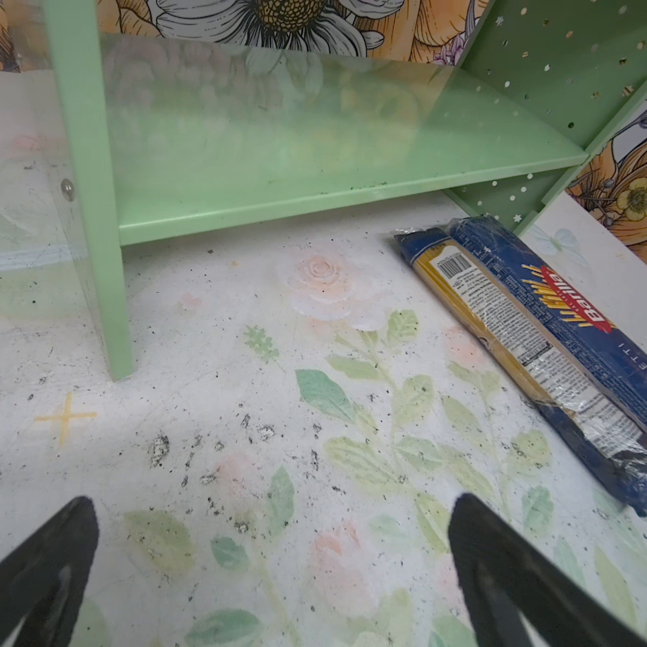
How far should the hand move laterally to line up with the Barilla box seen at (635,383)? Say it as you would aloud.
right: thirteen inches
how far away is the Barilla box seen at (635,383) from the camera in this shot
Say it as you would aloud.
thirteen inches
